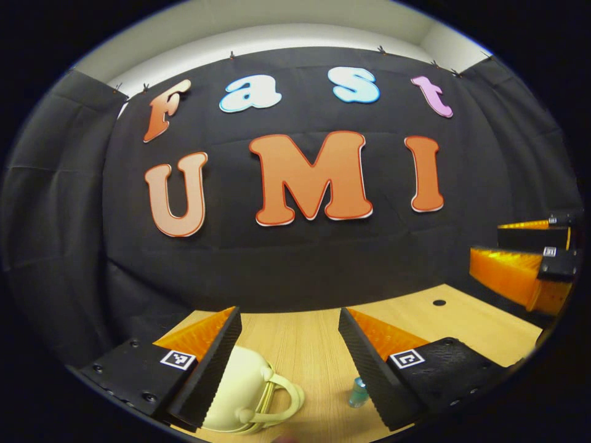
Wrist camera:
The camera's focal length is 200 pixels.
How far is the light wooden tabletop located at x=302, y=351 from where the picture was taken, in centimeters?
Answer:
46.5 cm
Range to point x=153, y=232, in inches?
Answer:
25.2 in
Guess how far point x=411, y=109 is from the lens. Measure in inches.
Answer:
22.6 in
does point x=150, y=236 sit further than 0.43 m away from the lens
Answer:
Yes
